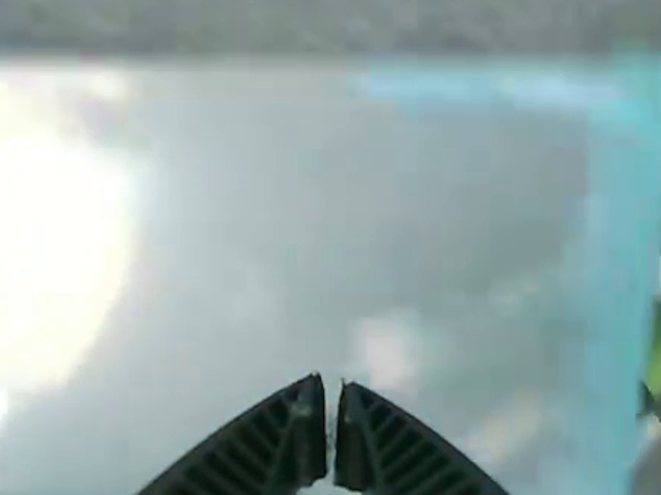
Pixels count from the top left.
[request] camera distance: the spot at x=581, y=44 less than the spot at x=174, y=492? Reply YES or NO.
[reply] NO
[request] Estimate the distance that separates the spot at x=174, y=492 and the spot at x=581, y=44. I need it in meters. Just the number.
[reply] 0.158
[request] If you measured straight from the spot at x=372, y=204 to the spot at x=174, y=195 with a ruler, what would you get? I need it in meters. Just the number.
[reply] 0.053
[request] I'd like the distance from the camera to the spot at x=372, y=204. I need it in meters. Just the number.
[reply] 0.187
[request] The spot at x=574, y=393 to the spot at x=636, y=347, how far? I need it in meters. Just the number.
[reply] 0.022
